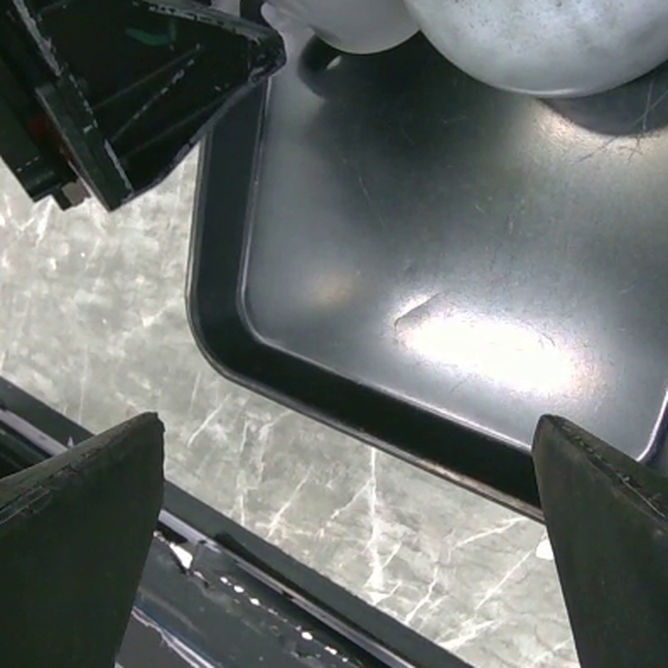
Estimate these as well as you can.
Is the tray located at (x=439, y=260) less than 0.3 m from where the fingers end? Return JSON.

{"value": true}

